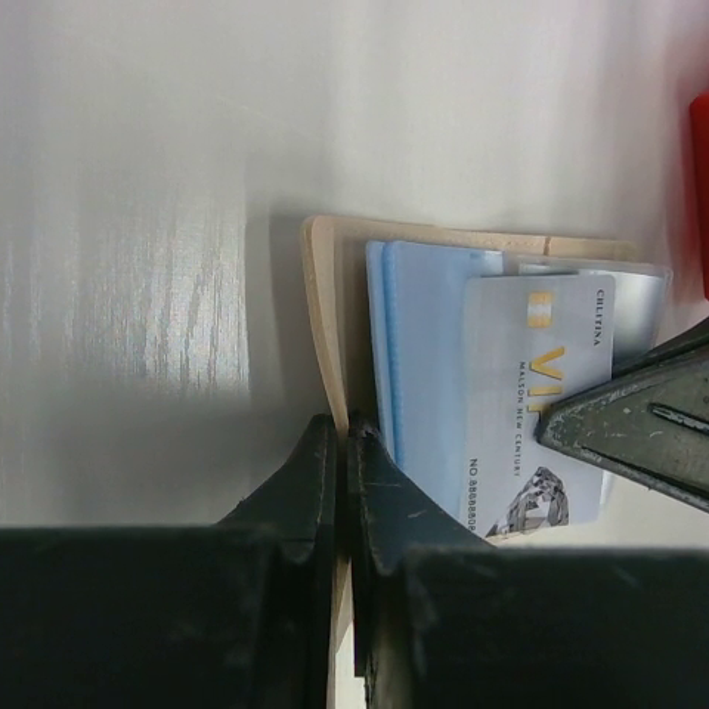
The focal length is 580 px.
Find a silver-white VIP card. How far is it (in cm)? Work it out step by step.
Position in the image: (538, 331)
Opposite edges: (534, 529), (539, 276)
Size in pixels = sqrt((539 - 534)^2 + (529 - 276)^2) = 253 px
Physical size ≈ 8.2 cm
Distance = focal length * physical size / size in pixels = 580 * 8.2 / 253 = 18.8 cm
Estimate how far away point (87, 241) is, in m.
0.110
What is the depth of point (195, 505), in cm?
13.2
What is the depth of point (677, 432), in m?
0.182
